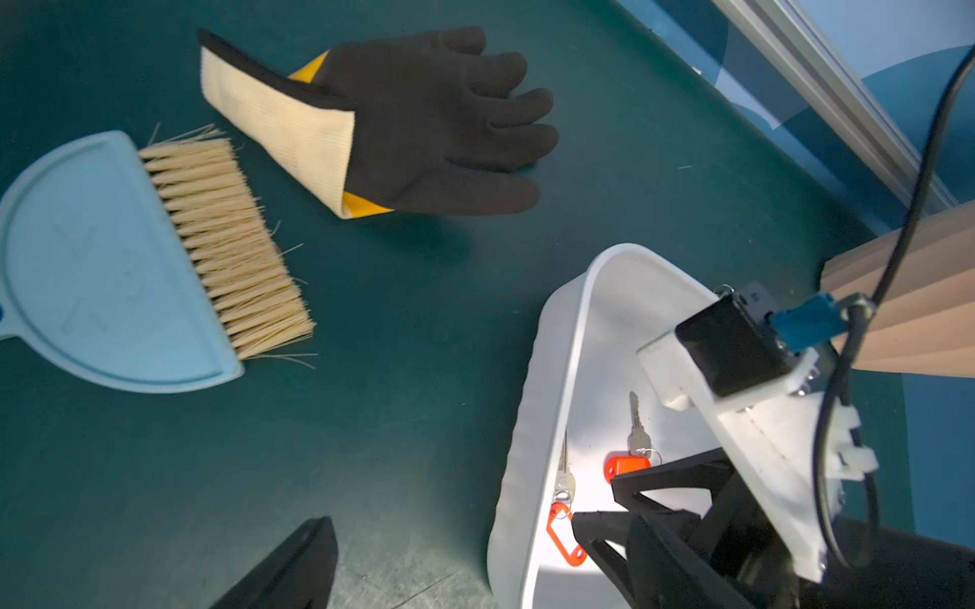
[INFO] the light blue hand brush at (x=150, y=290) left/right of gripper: Left.
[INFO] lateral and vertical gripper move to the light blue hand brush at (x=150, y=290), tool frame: 15 centimetres to the left; 3 centimetres up.
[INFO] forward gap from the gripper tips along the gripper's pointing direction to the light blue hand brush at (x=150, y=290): 9 centimetres.
